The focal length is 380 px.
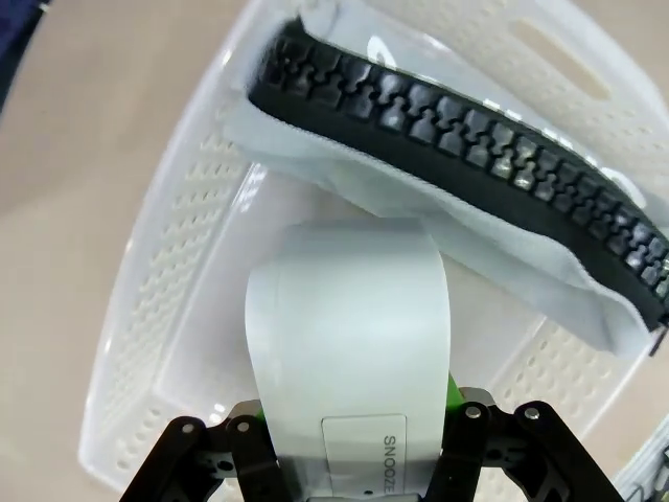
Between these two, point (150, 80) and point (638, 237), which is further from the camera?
point (150, 80)

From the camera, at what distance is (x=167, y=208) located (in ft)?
0.42

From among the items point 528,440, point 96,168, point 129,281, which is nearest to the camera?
point 528,440

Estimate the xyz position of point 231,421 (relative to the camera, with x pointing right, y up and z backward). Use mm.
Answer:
(-30, -48, -100)

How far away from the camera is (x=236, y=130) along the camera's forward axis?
113mm

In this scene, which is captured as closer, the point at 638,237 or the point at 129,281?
the point at 638,237

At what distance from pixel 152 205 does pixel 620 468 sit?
422mm

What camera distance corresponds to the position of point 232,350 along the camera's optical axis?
0.697ft

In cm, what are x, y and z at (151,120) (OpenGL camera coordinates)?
(-10.3, 7.6, -18.6)

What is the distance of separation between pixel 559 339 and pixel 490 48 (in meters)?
0.18

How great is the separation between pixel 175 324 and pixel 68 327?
3.74 inches

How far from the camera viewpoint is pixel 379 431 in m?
0.09

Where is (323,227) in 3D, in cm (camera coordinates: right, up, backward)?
(-0.3, 0.9, -11.2)

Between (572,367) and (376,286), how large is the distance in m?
0.22

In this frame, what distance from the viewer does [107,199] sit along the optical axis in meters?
0.20

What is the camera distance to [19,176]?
19.3cm

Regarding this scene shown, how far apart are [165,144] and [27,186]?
116 mm

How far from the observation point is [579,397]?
0.733ft

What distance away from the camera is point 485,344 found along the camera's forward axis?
0.21m

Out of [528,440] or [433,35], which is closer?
[528,440]

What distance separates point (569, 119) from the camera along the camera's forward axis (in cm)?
16.0

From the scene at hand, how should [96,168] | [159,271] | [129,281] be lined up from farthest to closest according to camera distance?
[96,168]
[159,271]
[129,281]

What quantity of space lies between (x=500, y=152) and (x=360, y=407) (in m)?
0.07
